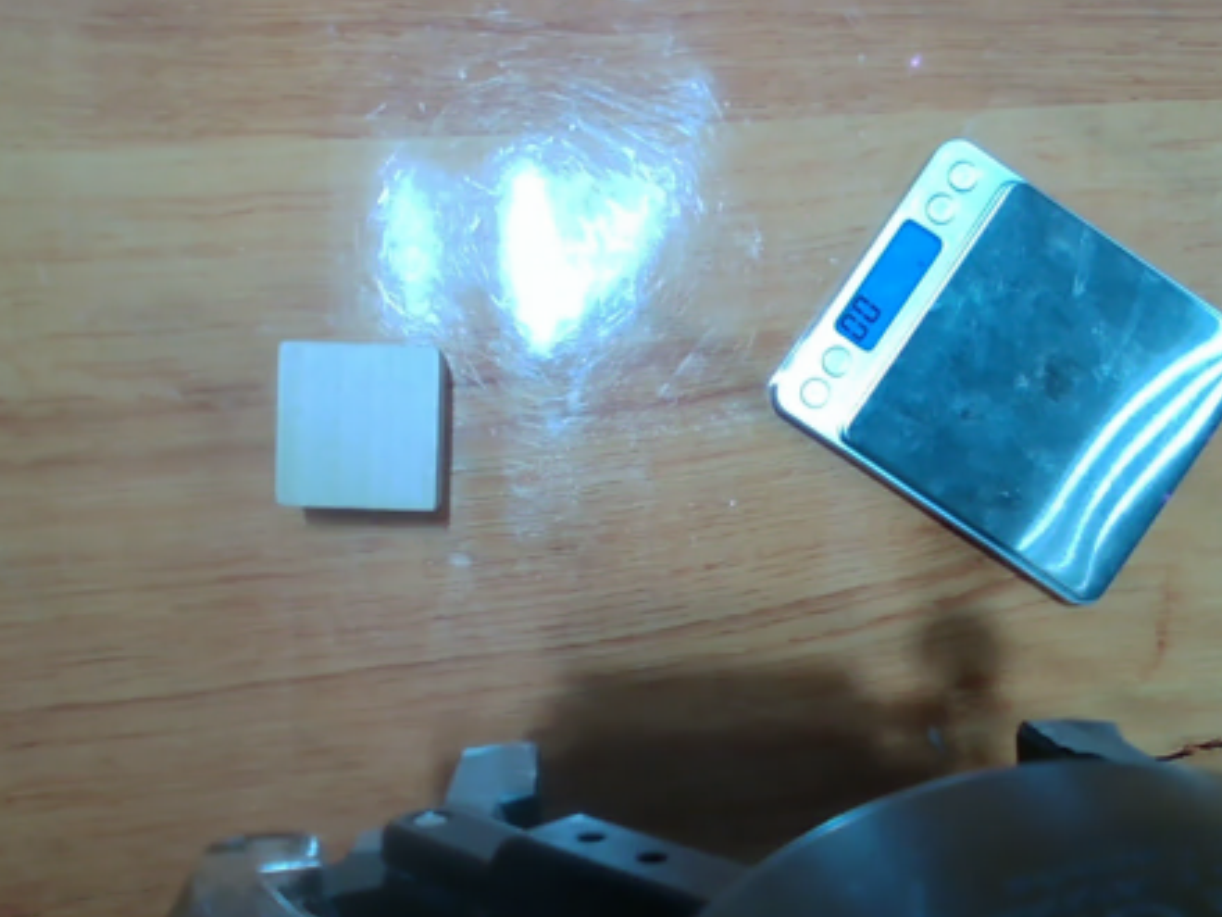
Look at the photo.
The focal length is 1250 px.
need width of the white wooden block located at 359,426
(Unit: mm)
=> 50 mm.
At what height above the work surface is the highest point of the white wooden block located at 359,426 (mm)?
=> 48 mm.
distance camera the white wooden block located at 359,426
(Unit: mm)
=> 379 mm.
